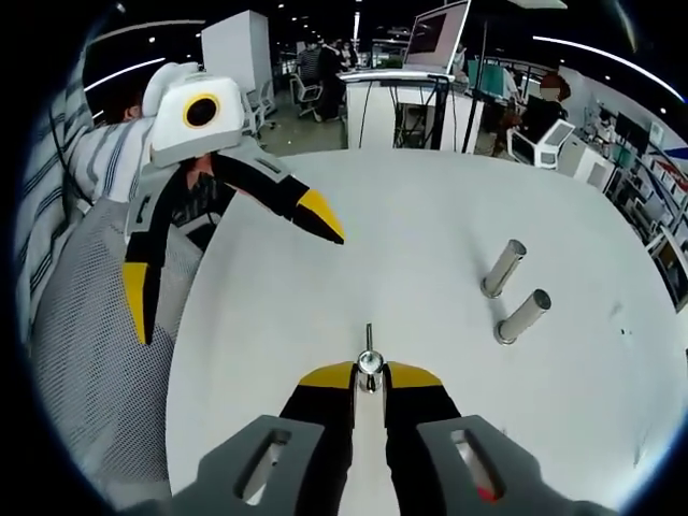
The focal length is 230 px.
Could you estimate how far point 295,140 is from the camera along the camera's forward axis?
2517mm

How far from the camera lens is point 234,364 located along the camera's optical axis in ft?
0.54

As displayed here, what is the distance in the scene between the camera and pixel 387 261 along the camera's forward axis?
23.8 centimetres

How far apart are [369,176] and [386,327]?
25.7 cm

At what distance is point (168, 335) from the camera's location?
7.35 inches

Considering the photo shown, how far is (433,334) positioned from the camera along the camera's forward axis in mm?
183

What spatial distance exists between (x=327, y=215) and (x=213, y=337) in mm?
159

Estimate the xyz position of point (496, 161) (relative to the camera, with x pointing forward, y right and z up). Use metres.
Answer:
(0.436, 0.336, 0.244)

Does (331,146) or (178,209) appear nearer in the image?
(178,209)

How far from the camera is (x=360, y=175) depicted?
1.173 ft

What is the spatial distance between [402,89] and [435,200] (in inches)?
62.03

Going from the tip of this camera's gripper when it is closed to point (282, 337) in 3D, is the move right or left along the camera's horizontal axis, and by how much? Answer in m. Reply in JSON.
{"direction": "left", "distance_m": 0.069}

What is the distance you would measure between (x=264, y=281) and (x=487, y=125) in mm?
2830

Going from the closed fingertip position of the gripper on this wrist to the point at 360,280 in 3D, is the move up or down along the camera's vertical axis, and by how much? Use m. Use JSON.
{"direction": "up", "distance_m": 0.045}

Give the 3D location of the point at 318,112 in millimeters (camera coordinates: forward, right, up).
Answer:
(3065, -620, 2438)

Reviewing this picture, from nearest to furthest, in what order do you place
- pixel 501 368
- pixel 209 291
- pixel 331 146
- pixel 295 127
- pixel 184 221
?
pixel 501 368, pixel 209 291, pixel 184 221, pixel 331 146, pixel 295 127

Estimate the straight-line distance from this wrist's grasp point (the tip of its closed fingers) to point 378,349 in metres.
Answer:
0.05

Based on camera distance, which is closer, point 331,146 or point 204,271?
point 204,271

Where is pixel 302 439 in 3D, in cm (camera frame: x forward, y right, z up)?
(4.8, -1.5, -4.9)

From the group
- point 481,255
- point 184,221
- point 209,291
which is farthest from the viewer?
point 184,221

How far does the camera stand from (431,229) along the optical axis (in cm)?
27.1

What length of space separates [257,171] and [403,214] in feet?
0.64

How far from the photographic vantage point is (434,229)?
0.888 ft

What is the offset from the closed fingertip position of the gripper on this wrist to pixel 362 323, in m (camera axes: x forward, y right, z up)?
(0.067, 0.001, 0.010)

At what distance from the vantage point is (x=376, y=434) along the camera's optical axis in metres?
0.13

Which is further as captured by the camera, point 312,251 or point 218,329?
point 312,251

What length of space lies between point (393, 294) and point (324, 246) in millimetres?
95
